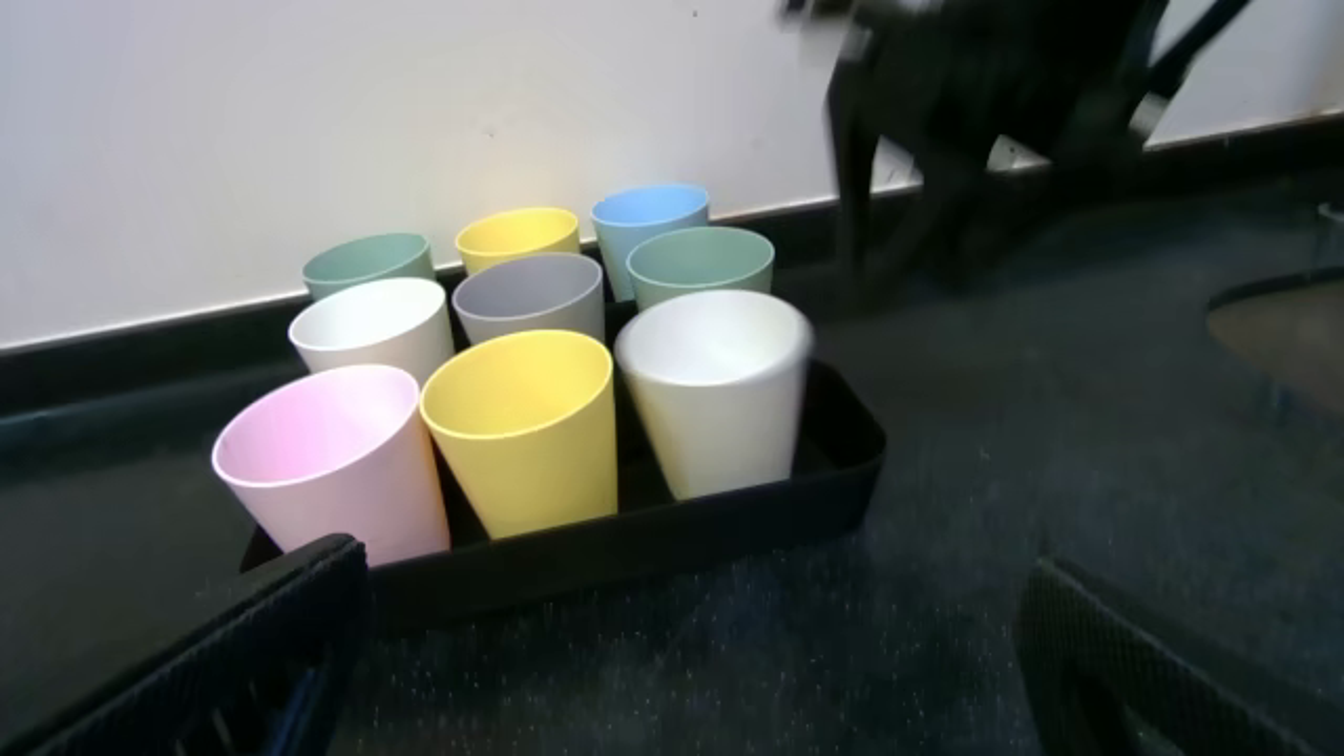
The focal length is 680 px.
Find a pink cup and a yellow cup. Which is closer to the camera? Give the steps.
Pink cup: pixel (316, 484), depth ≈ 24.6 cm
Yellow cup: pixel (515, 400), depth ≈ 32.1 cm
Compare the depths: 24.6 < 32.1
Answer: pink cup
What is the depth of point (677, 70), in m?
0.47
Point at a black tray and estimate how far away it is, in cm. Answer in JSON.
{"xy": [664, 536], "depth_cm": 28.4}
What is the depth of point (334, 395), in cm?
31.1
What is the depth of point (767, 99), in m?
0.48
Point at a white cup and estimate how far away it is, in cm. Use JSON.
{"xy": [393, 303], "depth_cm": 38.6}
